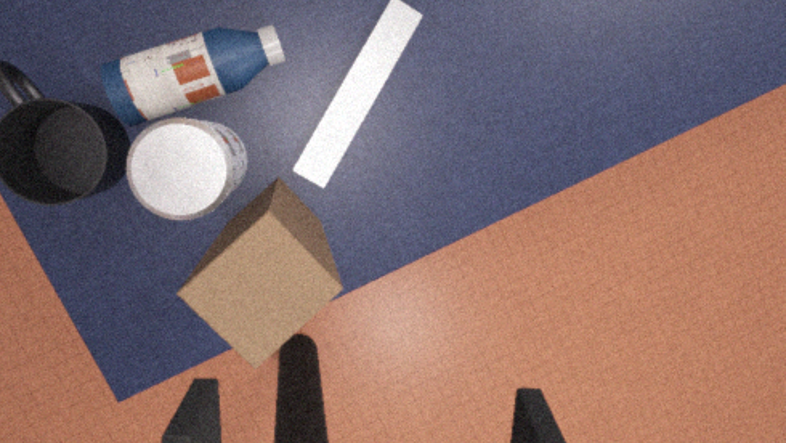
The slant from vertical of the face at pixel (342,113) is 90 degrees.
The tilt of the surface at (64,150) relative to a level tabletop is 0 degrees.
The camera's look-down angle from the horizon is 76 degrees.
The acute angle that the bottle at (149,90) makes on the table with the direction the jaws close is 21 degrees.
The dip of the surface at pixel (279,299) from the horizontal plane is 0 degrees.
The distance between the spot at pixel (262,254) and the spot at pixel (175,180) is 0.113 metres.
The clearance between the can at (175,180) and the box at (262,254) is 0.017 metres.
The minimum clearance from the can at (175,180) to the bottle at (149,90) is 0.012 metres.
